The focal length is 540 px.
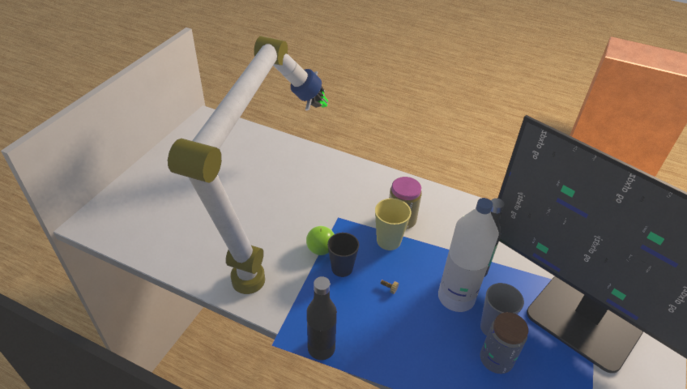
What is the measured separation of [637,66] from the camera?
98.43 inches

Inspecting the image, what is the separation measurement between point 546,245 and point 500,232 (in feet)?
0.33

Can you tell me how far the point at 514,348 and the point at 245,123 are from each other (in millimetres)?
1075

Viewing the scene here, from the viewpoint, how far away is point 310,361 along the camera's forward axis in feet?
6.89

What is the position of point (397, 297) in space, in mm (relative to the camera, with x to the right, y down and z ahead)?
(126, 242, 1259)

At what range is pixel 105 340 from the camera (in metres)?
1.72

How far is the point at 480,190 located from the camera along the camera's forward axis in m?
2.83

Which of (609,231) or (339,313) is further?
(339,313)

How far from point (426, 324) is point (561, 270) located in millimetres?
322

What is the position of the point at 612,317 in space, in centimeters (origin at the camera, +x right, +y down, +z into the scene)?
(61.6, 28.1, 122.7)

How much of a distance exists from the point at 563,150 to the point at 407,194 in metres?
0.41

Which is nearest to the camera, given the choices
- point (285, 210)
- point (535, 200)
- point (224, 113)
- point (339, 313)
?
point (224, 113)

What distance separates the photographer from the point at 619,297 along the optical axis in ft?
3.67

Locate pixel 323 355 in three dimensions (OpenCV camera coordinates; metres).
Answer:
(-0.042, 0.337, 1.125)

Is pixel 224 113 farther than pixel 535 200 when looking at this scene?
No

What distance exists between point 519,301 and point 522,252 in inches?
5.89

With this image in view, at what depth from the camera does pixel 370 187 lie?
5.010ft

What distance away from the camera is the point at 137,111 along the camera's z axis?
151.0 cm

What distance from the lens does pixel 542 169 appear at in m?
1.09

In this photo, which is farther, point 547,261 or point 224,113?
point 547,261

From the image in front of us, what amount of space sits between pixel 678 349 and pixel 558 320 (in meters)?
0.23

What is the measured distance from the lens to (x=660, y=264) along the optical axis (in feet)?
3.32

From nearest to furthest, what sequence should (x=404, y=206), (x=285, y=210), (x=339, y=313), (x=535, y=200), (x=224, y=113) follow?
1. (x=224, y=113)
2. (x=535, y=200)
3. (x=339, y=313)
4. (x=404, y=206)
5. (x=285, y=210)
